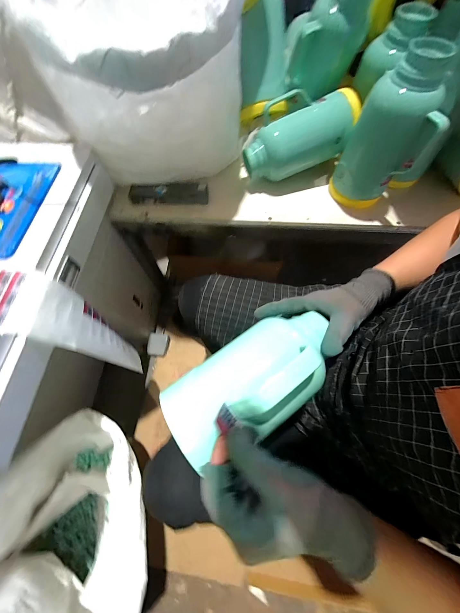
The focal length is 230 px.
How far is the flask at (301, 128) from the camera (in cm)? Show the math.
Endpoints: (244, 165), (360, 108)
Real size ≈ 32.4 cm
Size in the image = √((360 - 244)² + (165 - 108)²) = 129 px
Distance = focal length × real size / size in the image = 230 × 32.4 / 129 = 57.8 cm
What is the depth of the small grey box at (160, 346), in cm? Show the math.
Endpoints: (158, 332), (158, 357)
Real size ≈ 9.3 cm
Size in the image = 357 - 332 = 25 px
Distance = focal length × real size / size in the image = 230 × 9.3 / 25 = 85.6 cm
